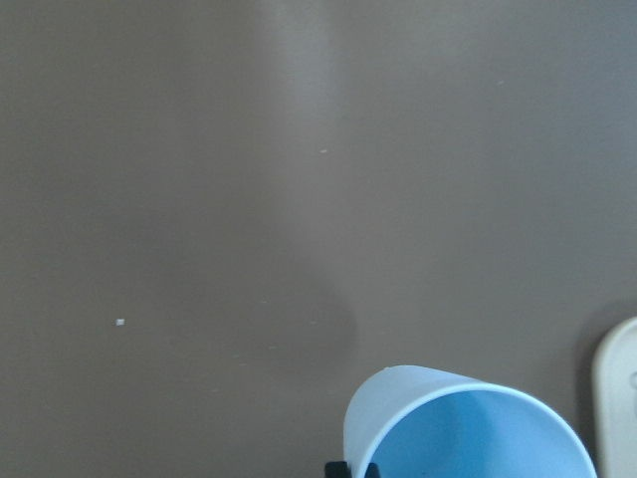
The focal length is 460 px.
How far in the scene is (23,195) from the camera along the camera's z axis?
0.265 m

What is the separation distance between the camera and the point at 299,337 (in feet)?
0.922

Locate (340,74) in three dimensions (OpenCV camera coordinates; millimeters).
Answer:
(14, -105, 290)

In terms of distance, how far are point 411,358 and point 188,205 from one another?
165mm

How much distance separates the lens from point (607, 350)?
30.2cm

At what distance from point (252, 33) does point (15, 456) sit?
0.282 meters

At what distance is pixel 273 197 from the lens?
282 millimetres

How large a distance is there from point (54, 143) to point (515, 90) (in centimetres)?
28.8

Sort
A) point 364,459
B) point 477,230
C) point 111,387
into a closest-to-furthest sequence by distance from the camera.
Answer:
1. point 364,459
2. point 111,387
3. point 477,230

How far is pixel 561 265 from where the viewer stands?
0.303 meters

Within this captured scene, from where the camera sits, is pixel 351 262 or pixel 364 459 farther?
pixel 351 262

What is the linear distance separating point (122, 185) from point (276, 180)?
0.294ft

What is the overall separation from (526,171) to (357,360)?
16.4 cm

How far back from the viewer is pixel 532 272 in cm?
30.0

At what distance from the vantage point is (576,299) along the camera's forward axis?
11.93 inches

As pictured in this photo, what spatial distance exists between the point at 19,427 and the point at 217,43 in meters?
0.251

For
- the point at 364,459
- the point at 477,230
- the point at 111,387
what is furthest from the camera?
the point at 477,230

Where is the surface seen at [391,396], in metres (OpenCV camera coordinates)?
(0.031, 0.066, 0.197)

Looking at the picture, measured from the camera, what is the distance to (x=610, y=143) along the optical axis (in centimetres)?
31.0

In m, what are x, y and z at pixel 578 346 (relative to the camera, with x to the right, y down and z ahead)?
(0.169, 0.068, 0.301)

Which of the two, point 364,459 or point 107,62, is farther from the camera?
point 107,62

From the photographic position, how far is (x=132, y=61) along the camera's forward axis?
27.5cm

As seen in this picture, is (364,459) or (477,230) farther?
(477,230)
